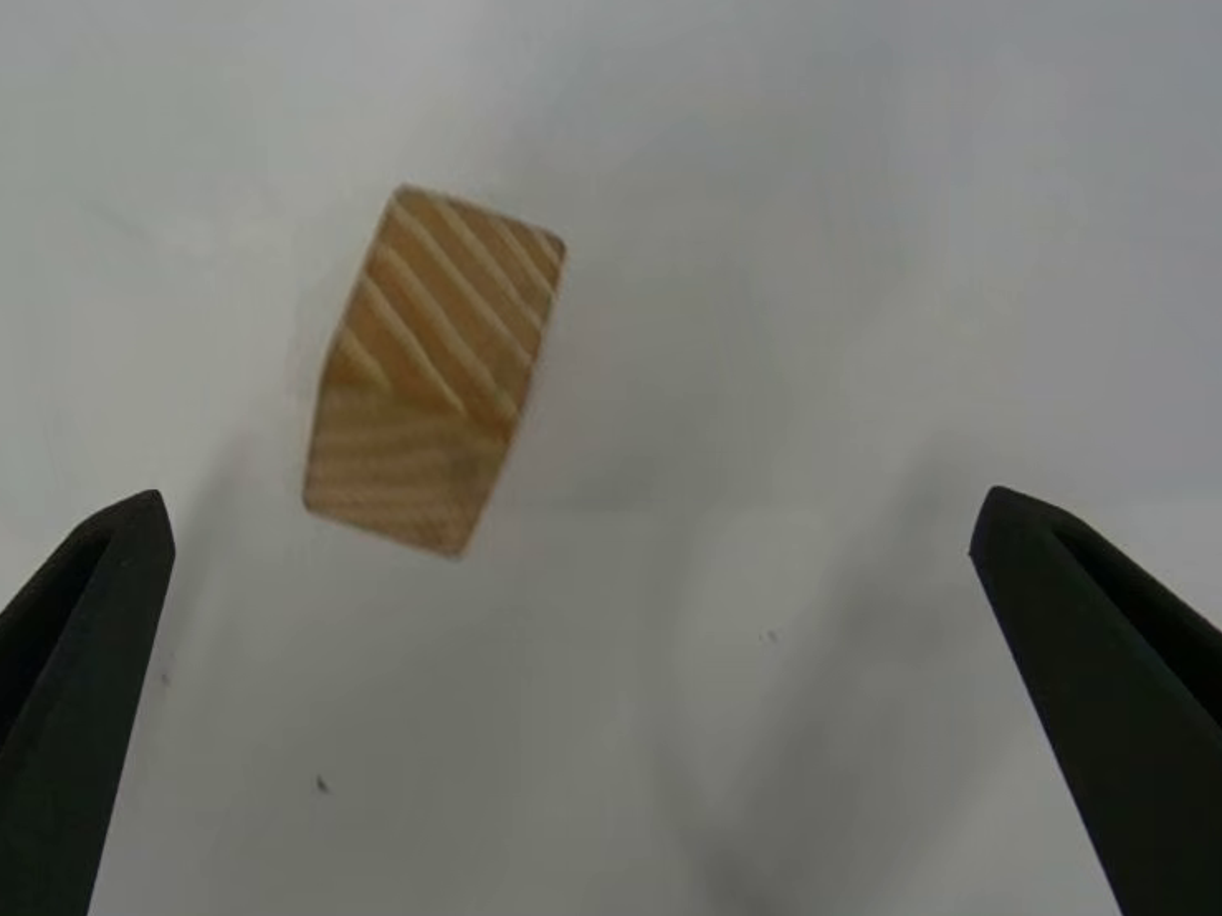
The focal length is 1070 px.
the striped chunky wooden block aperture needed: 2.5cm
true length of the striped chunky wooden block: 4.7cm
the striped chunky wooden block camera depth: 13.6cm
